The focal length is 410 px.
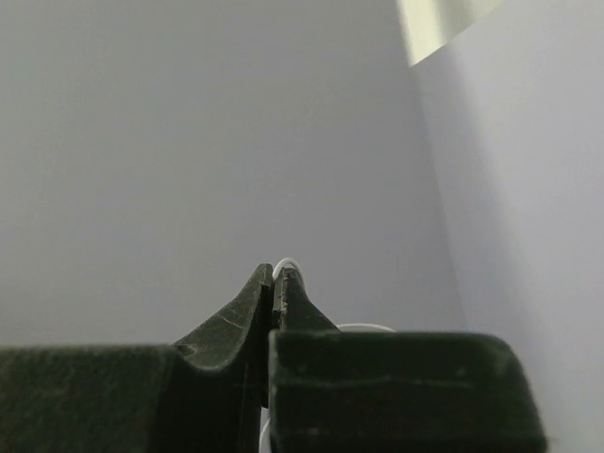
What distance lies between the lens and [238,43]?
71.2cm

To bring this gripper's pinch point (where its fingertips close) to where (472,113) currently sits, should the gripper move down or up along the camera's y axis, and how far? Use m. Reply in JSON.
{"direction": "up", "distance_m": 0.182}

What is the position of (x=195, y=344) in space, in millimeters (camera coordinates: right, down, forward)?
(-21, 23, 80)

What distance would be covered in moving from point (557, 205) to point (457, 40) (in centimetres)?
29.1

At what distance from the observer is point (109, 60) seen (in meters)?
0.714

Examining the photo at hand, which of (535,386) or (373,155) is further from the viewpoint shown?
(373,155)

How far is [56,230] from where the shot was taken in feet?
2.530

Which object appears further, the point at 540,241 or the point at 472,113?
the point at 472,113

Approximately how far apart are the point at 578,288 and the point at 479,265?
0.225 metres

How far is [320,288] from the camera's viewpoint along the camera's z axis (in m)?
0.792

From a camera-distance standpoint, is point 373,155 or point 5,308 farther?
point 5,308

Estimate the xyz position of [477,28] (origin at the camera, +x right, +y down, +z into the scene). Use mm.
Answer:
(230, -261, 539)

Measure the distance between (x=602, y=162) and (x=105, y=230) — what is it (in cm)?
76.7

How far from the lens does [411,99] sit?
732 mm

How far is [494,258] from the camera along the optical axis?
0.621 meters

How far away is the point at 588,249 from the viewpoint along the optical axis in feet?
1.398

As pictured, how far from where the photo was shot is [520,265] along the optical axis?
55.5 cm

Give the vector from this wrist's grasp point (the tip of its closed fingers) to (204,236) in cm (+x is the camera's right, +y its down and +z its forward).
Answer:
(-17.7, 0.1, 62.5)

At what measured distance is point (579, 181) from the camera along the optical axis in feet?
1.377

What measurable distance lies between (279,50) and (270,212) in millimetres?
289

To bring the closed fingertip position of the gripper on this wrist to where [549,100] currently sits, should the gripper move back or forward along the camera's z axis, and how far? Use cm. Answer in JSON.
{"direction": "forward", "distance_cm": 29.2}

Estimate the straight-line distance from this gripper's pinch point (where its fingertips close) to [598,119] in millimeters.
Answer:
388

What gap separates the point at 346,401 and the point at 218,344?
0.052 m

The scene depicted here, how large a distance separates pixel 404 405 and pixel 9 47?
3.026 feet

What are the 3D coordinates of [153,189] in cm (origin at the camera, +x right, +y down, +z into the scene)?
(-27.8, -7.0, 75.7)

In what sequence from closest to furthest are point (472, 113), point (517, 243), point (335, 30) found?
point (517, 243), point (472, 113), point (335, 30)

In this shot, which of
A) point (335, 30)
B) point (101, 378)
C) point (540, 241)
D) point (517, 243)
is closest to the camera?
point (101, 378)
